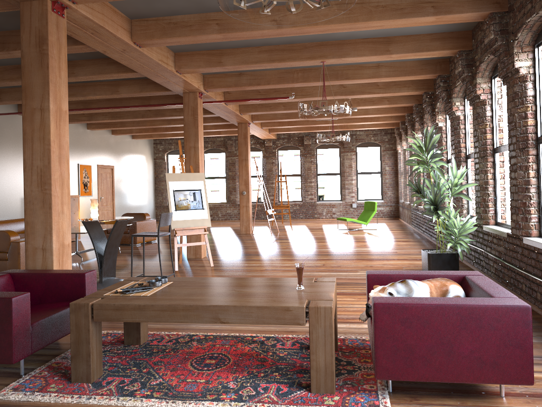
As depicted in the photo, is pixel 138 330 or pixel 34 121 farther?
pixel 34 121

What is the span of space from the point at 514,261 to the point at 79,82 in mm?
7948

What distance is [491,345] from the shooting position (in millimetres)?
2623

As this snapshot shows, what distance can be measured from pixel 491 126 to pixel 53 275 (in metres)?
5.60

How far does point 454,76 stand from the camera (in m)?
7.60

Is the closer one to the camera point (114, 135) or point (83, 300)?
point (83, 300)

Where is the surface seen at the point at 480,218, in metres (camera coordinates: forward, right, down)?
(6.51, 2.91, 0.51)

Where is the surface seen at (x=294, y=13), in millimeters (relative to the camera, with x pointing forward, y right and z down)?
(3001, 147, -1076)

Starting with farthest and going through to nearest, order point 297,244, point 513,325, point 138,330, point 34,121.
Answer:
1. point 297,244
2. point 34,121
3. point 138,330
4. point 513,325

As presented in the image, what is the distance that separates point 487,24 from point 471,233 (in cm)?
316

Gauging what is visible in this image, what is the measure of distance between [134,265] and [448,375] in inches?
251

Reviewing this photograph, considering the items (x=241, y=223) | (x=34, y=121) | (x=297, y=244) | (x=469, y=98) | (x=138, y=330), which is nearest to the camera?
(x=138, y=330)

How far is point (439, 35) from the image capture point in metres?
6.59

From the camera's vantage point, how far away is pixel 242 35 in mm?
5667

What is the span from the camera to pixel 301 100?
6.81m

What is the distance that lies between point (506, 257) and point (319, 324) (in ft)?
11.8

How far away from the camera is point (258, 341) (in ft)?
12.7

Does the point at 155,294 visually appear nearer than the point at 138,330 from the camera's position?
Yes

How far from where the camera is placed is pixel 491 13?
16.8ft

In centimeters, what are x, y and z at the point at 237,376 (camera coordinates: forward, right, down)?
(316, -22, 131)

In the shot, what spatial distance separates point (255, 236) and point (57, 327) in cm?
892

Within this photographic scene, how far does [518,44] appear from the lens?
4924 millimetres

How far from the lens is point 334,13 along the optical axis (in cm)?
286
